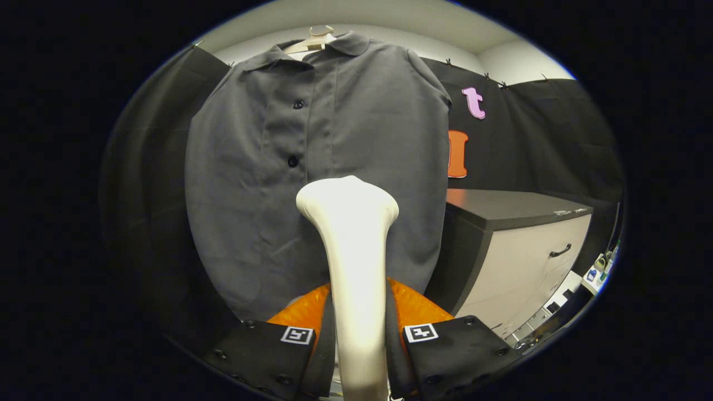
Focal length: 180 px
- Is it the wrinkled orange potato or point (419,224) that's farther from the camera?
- no wrinkled orange potato visible
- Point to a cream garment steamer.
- (351,245)
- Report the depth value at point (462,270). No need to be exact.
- approximately 22 cm
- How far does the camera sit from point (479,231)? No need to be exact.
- approximately 19 cm
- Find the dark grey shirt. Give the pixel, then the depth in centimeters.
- (317,167), 24 cm
